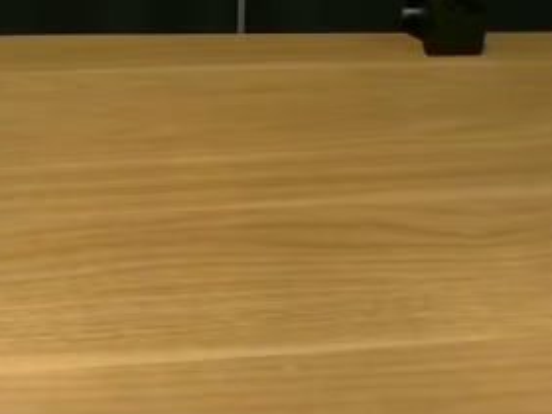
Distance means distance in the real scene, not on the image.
Tell me the distance between pixel (539, 22) and pixel (99, 192).
Answer: 0.505 metres
Tell me the distance between pixel (420, 391) and pixel (103, 211).
Answer: 0.181 metres
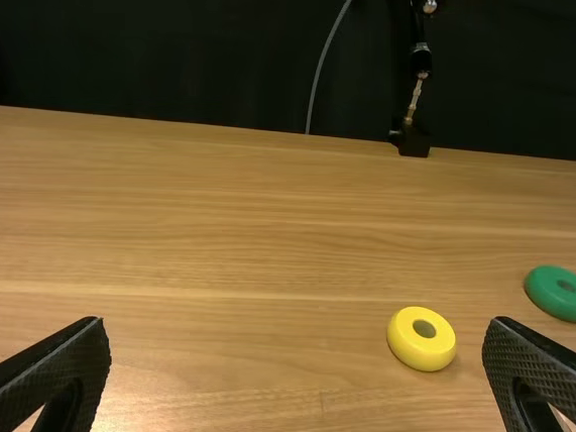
Tell me the distance between pixel (553, 324) and pixel (412, 322).
Answer: 0.144 metres
Tell me the distance between pixel (153, 319) and pixel (95, 169).
Answer: 0.237 metres
